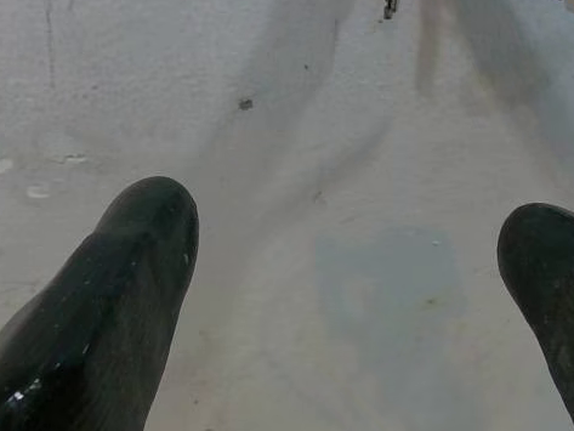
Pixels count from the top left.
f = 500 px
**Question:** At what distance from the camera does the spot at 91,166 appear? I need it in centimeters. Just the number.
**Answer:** 32.5

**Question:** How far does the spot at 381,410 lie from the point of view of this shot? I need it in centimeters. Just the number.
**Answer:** 49.4

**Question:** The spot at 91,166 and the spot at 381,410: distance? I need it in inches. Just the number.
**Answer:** 14.1

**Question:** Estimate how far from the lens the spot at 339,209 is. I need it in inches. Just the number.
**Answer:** 14.5

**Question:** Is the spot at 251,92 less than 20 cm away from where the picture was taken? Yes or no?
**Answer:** no

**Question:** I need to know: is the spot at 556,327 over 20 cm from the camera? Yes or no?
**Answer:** no

